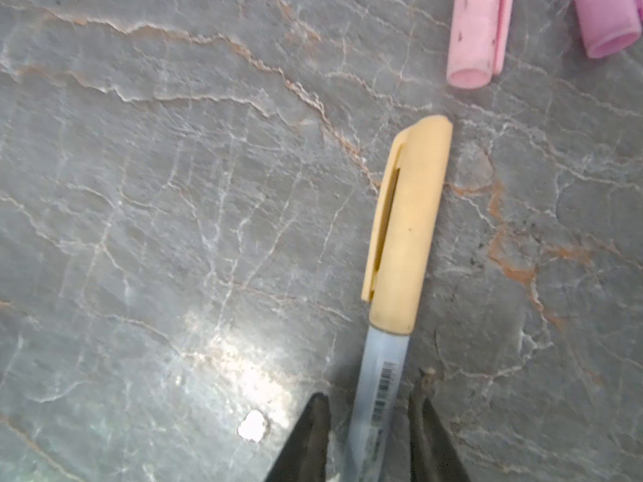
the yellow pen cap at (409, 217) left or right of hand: Right.
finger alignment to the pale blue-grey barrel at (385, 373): Right 6 mm; up 9 mm.
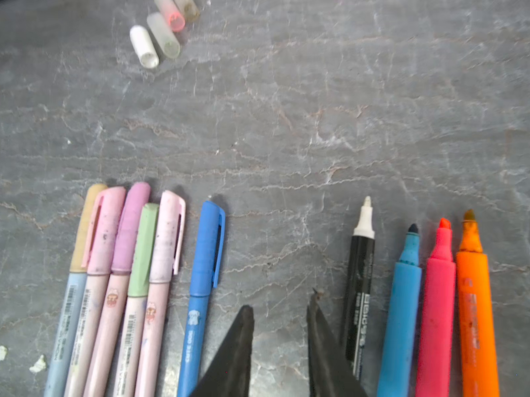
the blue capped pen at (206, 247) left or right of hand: Left.
